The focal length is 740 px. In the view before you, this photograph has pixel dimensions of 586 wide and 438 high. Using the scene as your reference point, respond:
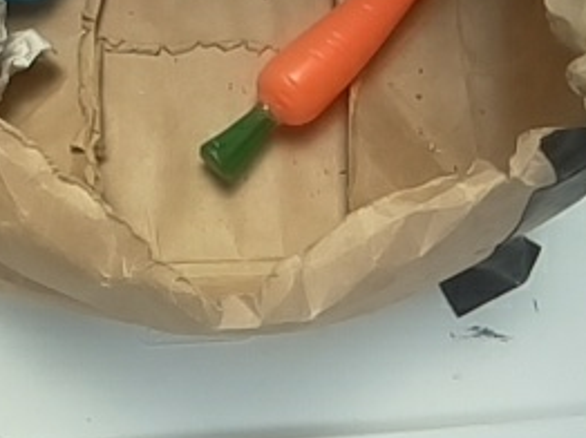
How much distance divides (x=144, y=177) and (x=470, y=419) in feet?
0.545

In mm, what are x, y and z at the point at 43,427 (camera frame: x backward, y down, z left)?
(-280, 83, 98)

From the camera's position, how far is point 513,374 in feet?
1.066

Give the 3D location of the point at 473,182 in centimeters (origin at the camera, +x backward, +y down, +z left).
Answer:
(-19.4, -0.9, -4.3)

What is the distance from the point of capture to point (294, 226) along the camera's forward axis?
29.9cm

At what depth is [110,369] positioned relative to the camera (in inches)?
11.40

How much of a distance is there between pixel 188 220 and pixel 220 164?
0.081ft

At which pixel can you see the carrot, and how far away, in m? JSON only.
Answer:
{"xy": [332, 56], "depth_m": 0.299}

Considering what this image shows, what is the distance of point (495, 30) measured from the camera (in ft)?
1.068

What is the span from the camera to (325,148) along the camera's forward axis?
309mm

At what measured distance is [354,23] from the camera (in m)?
0.303

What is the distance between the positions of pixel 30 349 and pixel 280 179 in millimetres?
122

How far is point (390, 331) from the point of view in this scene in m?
0.316

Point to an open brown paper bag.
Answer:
(177, 258)

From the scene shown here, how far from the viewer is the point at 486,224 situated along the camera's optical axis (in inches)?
7.95

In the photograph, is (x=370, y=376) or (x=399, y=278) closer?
(x=399, y=278)

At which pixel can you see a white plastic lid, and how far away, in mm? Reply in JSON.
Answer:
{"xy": [177, 403], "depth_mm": 292}

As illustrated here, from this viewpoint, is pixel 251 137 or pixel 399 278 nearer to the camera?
pixel 399 278
